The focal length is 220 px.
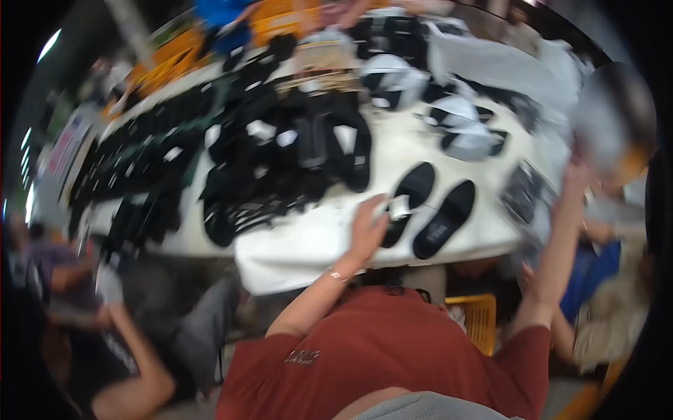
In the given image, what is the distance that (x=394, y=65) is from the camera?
0.606 metres

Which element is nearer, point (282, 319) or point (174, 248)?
point (282, 319)

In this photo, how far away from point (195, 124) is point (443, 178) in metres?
1.066

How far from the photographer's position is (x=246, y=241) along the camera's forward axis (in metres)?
0.527

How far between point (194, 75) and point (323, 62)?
116.8cm

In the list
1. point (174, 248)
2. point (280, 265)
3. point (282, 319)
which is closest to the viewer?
point (282, 319)

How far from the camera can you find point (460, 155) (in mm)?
584

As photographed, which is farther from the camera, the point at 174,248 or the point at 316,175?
the point at 174,248

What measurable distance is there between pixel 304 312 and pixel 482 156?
0.667m

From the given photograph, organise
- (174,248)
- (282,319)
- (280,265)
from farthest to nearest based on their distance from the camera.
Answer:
1. (174,248)
2. (280,265)
3. (282,319)

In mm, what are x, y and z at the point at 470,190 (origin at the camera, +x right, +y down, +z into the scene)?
(381, -44, 514)

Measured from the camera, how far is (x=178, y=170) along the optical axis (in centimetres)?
69.0

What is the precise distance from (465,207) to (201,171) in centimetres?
85.4

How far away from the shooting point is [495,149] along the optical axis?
546 millimetres

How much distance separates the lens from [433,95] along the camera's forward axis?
65.3cm

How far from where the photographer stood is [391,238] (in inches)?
19.93

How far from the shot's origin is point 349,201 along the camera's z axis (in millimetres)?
581

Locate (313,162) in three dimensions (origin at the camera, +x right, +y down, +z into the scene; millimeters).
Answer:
(-50, -104, 503)

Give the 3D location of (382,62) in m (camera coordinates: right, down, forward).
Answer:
(0.167, -0.502, 0.618)

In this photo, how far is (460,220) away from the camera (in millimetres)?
501

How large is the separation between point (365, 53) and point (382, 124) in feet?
1.805

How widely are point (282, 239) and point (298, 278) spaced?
0.346 feet
